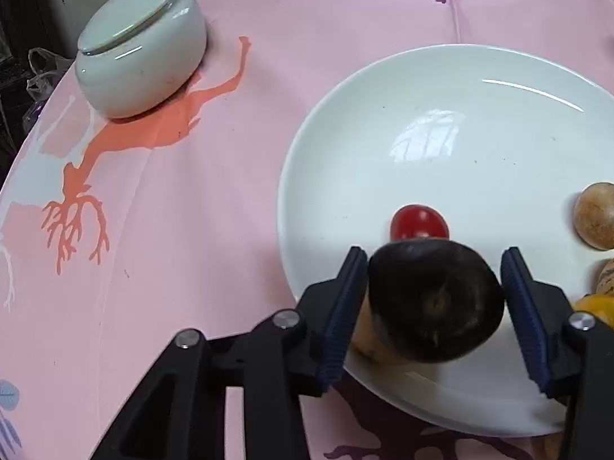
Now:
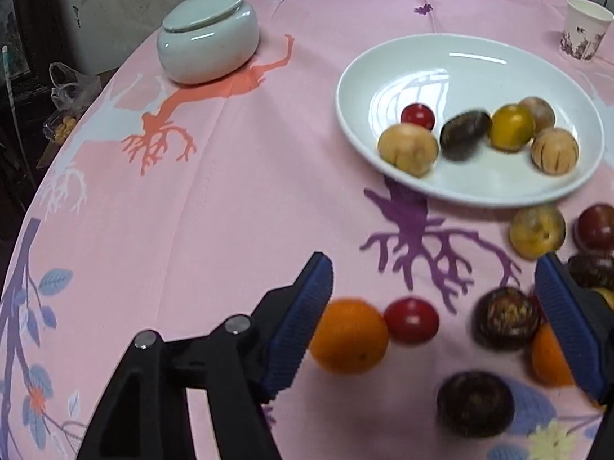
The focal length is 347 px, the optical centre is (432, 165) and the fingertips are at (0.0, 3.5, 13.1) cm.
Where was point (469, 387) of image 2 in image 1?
out of view
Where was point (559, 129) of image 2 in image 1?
out of view
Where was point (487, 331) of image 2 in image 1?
out of view
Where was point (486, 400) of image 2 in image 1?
out of view
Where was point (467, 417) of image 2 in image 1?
out of view
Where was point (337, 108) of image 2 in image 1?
[279, 202]
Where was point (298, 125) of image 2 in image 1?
[231, 214]
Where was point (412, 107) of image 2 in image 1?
[411, 214]
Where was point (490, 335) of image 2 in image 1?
out of view
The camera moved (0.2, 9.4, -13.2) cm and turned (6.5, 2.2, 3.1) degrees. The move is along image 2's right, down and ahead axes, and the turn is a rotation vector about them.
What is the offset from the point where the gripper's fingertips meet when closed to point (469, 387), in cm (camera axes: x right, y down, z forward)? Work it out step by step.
Match in image 1: out of view, so can't triangulate
Depth ≈ 15.8 cm
Right of the camera ≈ 2.0 cm
Down from the camera ≈ 12.0 cm
Offset = (right, down, depth) - fingertips = (2.0, 12.0, 15.8) - (0.0, 3.5, 13.1) = (2.0, 8.5, 2.7) cm
Between the fingers? no
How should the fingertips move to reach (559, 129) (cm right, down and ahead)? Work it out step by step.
Match in image 1: out of view, so can't triangulate
Depth ≈ 27.9 cm
Right of the camera ≈ 10.8 cm
Down from the camera ≈ -3.1 cm
Offset = (right, down, depth) - fingertips = (10.8, -3.1, 27.9) - (0.0, 3.5, 13.1) = (10.8, -6.6, 14.8) cm
Between the fingers? no
